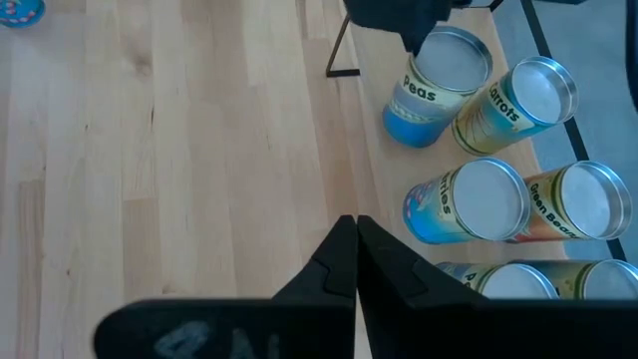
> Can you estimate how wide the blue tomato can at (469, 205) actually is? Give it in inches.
Probably around 2.4 in.
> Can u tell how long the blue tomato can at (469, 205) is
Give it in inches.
It comes to about 4.4 in.
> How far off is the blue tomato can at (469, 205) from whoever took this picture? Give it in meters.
0.255 m or so.
